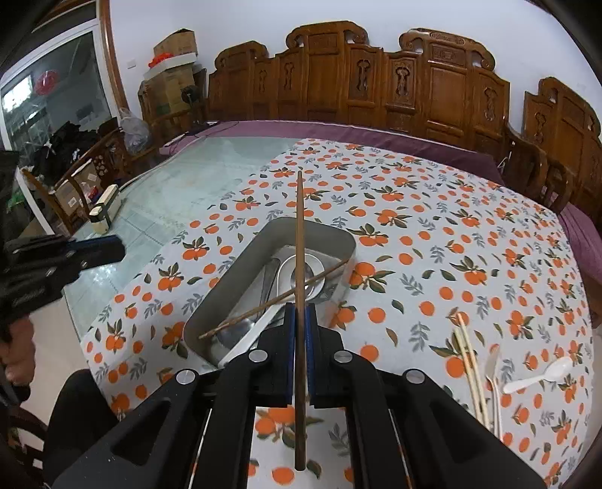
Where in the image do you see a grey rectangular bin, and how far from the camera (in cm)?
[245,260], 28.1 cm

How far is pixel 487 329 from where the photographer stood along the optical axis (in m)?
0.212

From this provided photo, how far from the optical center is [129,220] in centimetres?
49.4

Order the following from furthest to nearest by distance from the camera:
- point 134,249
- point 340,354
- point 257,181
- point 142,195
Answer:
1. point 142,195
2. point 257,181
3. point 134,249
4. point 340,354

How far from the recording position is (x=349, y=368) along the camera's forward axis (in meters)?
0.072

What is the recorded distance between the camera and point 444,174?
47.5cm

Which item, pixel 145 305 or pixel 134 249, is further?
pixel 134 249

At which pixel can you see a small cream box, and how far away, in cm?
(104, 211), 45.4 cm

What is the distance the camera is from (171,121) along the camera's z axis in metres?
1.380

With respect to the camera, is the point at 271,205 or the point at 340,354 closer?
the point at 340,354

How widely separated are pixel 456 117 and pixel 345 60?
2.229ft

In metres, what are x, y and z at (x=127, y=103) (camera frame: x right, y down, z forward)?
(-1.539, -1.349, 1.301)

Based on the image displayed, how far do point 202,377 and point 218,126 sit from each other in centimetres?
181.0

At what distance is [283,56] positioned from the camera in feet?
3.596

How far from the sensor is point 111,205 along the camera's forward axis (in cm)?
50.4

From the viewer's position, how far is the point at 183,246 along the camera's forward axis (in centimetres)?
38.0

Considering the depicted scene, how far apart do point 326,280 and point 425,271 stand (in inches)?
5.55

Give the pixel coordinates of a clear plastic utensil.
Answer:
(491,367)

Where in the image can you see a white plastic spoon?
[542, 376]

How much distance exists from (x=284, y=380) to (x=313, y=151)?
626 millimetres

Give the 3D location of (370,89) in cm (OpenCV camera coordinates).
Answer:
(38.1, -88.9, 98.3)
